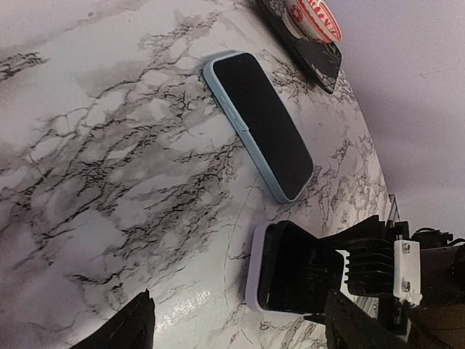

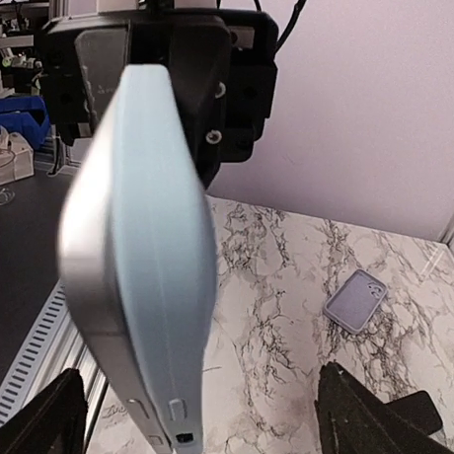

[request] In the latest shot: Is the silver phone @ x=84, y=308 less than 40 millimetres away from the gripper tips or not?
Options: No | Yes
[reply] No
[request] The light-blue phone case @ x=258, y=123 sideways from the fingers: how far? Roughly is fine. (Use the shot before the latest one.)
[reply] right: 17 millimetres
